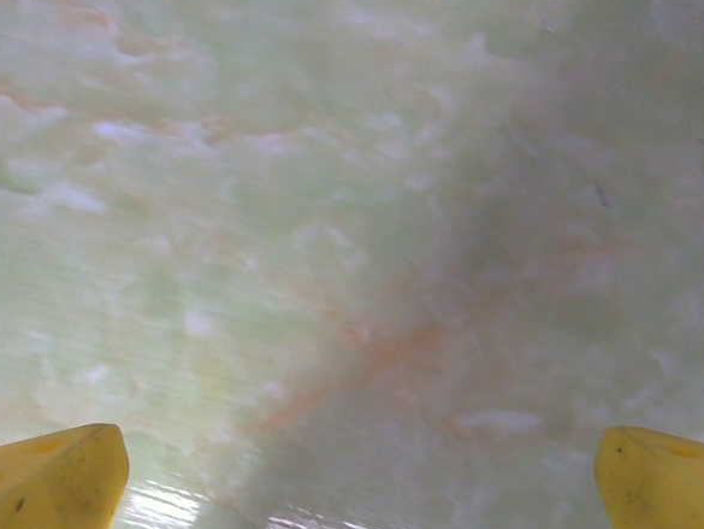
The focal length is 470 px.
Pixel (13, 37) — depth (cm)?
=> Roughly 14.8 centimeters from the viewpoint.
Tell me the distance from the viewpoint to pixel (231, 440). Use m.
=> Around 0.154 meters.
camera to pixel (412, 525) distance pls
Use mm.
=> I'd say 160 millimeters.
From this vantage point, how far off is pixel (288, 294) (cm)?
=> About 15.7 centimeters.
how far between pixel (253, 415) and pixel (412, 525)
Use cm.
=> Looks like 6.7 centimeters.
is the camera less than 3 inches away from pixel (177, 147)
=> no
